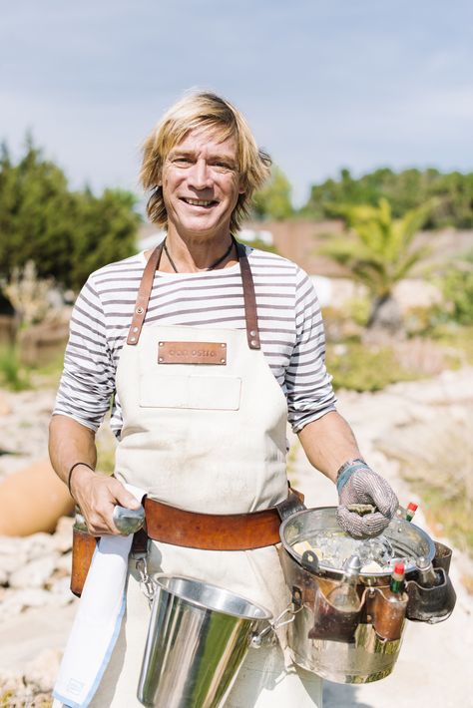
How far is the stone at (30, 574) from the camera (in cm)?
433.2
